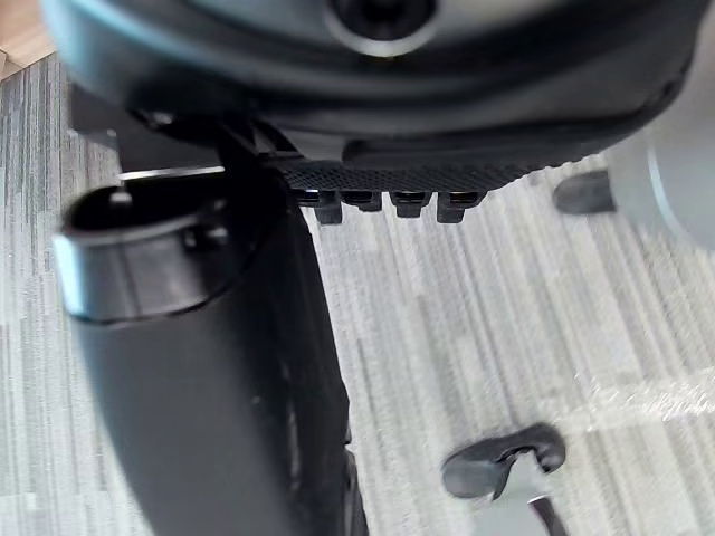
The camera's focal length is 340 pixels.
Operator: Is the spot at <249, 497> set back farther from the camera than the spot at <636, 383>? Answer in JSON.
Robot: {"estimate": false}
Operator: Say the depth of the spot at <381, 240>. (in mm) Roughly is fine. Answer in JSON.
Robot: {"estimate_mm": 588}
Operator: The spot at <28, 357> — depth in mm? Roughly is fine. Answer in JSON.
Robot: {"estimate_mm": 751}
Operator: Relative to the camera, is the spot at <694, 359> farther off than the spot at <432, 163>? Answer in JSON.
Robot: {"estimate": true}
